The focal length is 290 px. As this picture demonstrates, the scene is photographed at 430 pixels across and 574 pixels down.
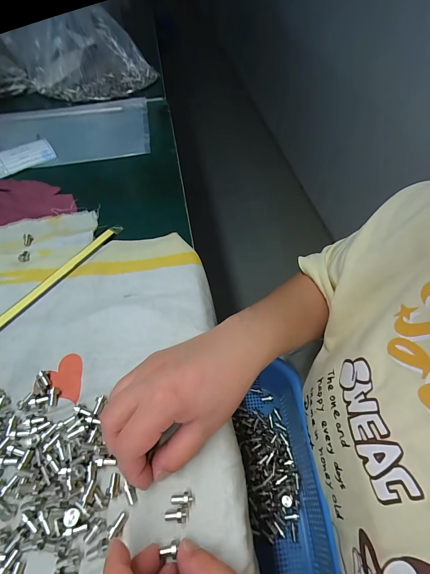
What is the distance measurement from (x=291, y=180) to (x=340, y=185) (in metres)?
0.270

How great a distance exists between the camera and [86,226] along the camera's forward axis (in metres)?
0.385

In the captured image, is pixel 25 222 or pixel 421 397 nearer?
pixel 421 397

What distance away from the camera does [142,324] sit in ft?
0.964

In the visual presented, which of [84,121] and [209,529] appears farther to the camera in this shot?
[84,121]

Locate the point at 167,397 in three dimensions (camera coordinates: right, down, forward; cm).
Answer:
(-3.1, 7.2, 19.2)

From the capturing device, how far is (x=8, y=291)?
1.077 feet

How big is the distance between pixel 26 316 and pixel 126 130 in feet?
1.360

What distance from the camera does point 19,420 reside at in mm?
246

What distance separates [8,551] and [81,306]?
19.3cm

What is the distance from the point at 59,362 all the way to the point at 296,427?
282mm

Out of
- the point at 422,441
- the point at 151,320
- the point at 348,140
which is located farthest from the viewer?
the point at 348,140

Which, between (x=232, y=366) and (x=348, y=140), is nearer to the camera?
(x=232, y=366)

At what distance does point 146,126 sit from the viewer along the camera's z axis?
55.4cm

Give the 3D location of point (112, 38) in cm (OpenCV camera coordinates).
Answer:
(-22.5, -54.3, 64.3)

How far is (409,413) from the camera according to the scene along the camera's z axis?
0.182 meters

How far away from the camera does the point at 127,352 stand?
28.1 cm

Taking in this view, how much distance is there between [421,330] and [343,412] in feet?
0.268

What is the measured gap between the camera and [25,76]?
0.645 meters

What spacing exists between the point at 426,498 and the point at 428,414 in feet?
0.147

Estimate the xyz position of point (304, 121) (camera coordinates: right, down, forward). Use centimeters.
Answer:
(36.5, -67.1, 119.0)

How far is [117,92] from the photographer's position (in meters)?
0.637

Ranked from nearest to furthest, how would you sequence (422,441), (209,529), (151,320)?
1. (422,441)
2. (209,529)
3. (151,320)
